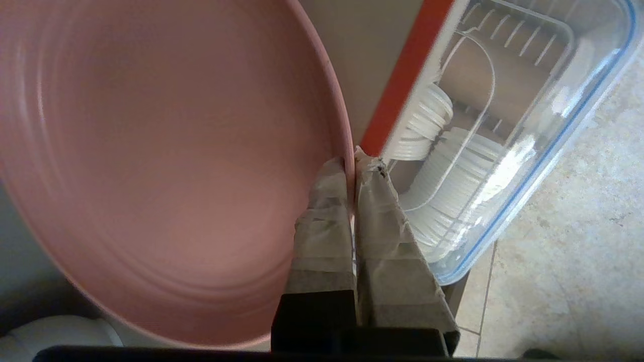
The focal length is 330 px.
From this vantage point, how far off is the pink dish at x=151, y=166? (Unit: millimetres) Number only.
170
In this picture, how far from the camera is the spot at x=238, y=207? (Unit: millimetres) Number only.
164
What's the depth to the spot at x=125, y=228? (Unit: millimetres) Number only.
172
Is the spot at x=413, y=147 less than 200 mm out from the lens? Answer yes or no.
no
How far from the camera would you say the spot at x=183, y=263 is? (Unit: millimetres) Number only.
172
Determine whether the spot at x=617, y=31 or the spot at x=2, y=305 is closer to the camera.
spot at x=617, y=31
